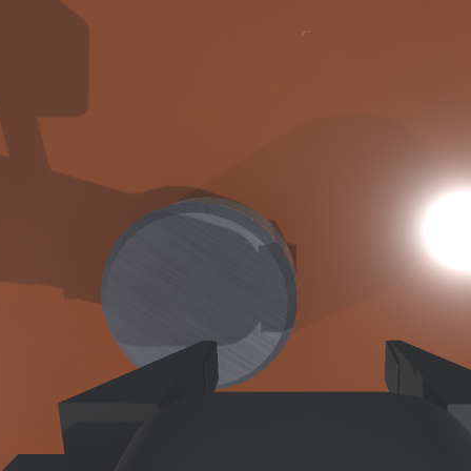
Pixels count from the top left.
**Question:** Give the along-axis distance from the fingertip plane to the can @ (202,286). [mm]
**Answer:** 37

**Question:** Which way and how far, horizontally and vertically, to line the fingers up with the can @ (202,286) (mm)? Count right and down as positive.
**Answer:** -41, -15

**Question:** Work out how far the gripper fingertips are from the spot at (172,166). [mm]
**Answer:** 114

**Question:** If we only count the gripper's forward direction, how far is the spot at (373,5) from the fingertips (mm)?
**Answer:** 74

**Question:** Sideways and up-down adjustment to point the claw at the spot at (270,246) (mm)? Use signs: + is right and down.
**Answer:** -13, -32

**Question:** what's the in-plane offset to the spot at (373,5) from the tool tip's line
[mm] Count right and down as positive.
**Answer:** 32, -133

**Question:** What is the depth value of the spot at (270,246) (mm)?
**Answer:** 178

